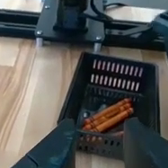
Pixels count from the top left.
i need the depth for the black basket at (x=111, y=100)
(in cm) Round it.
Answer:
Roughly 43cm
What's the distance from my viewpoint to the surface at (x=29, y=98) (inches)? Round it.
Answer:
Roughly 17in
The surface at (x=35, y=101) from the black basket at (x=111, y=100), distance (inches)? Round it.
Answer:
Roughly 4in
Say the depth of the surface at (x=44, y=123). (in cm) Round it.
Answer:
Roughly 39cm
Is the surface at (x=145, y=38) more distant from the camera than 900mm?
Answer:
No
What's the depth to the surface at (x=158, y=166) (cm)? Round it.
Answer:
Roughly 7cm
